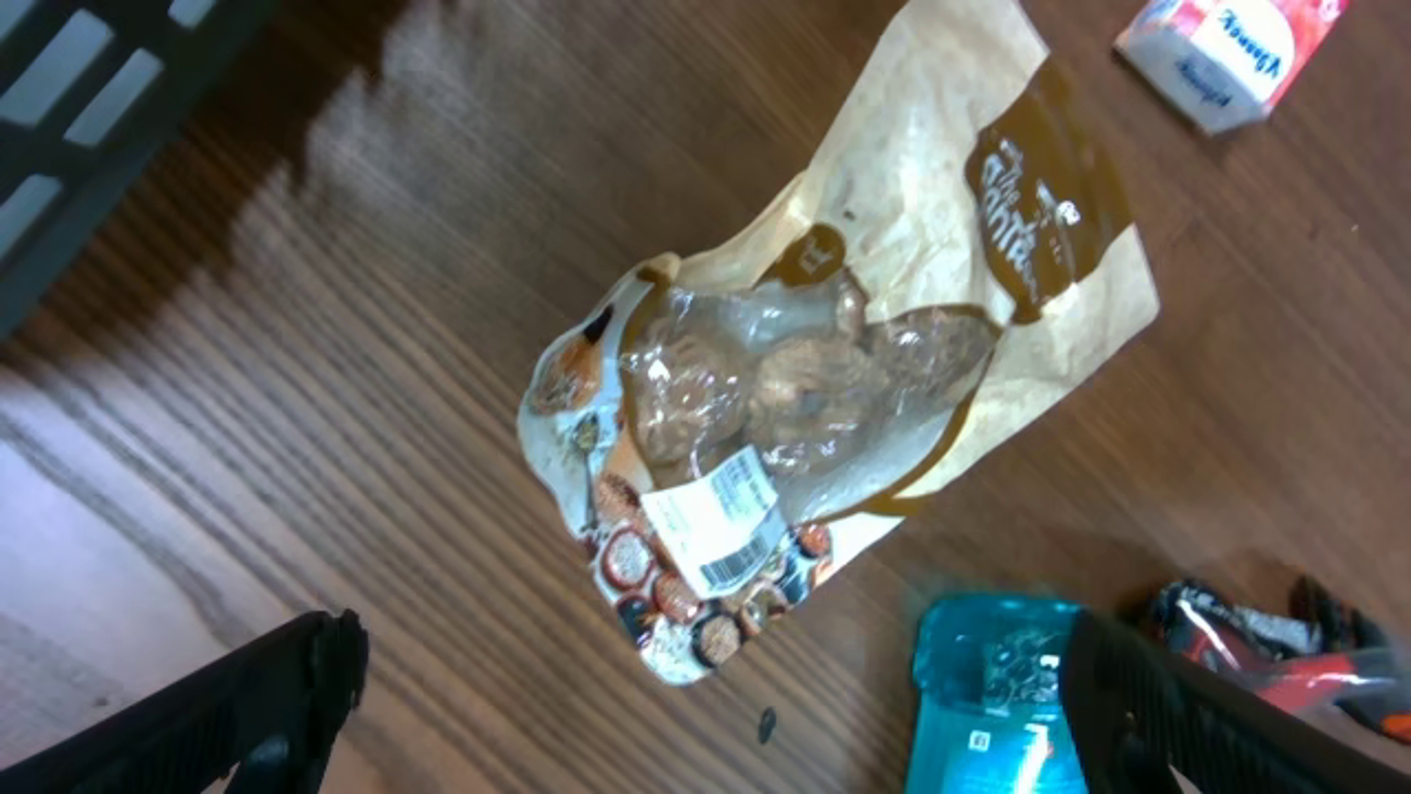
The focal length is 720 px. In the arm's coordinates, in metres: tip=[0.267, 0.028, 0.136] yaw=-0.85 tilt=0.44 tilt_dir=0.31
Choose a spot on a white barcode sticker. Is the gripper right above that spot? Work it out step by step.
White barcode sticker: pixel (717, 519)
Spot straight below the gripper: (630, 487)
Offset right in the picture: about 0.027 m
Offset up in the picture: about -0.010 m
Picture right, in the arm's axes = (cos(yaw), sin(yaw)) = (cos(-0.85), sin(-0.85)) = (0.660, -0.751)
Picture up, in the arm's axes = (-sin(yaw), cos(yaw)) = (0.751, 0.660)
Move = offset right * picture right + offset up * picture up = 0.027 * (0.660, -0.751) + (-0.010) * (0.751, 0.660) = (0.010, -0.027) m
Target = tip + move = (0.267, 0.028) + (0.010, -0.027) = (0.277, 0.001) m
Length of the move = sqrt(0.010^2 + (-0.027)^2) = 0.029 m
Lined up (within 0.02 m)? 0.029 >= 0.02, so no
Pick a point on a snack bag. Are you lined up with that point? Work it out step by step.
Snack bag: pixel (796, 371)
Spot straight below the gripper: (630, 487)
Offset right in the picture: about 0.049 m
Offset up in the picture: about 0.035 m
Picture right, in the arm's axes = (cos(yaw), sin(yaw)) = (cos(-0.85), sin(-0.85)) = (0.660, -0.751)
Picture up, in the arm's axes = (-sin(yaw), cos(yaw)) = (0.751, 0.660)
Move = offset right * picture right + offset up * picture up = 0.049 * (0.660, -0.751) + 0.035 * (0.751, 0.660) = (0.059, -0.014) m
Target = tip + move = (0.267, 0.028) + (0.059, -0.014) = (0.326, 0.014) m
Length of the move = sqrt(0.059^2 + (-0.014)^2) = 0.061 m
Lined up (within 0.02 m)? 0.061 >= 0.02, so no
